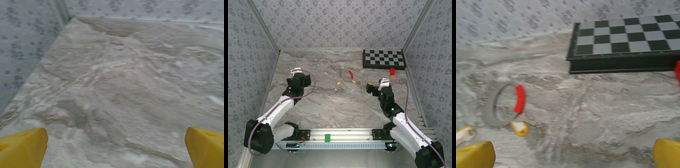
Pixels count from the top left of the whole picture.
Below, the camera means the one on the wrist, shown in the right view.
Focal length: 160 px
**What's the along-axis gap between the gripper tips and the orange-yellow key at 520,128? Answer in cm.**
Roughly 17 centimetres.

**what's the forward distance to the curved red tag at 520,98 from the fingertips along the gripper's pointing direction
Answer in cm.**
Roughly 23 centimetres.

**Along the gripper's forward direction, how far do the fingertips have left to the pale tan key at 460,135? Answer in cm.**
Roughly 17 centimetres.

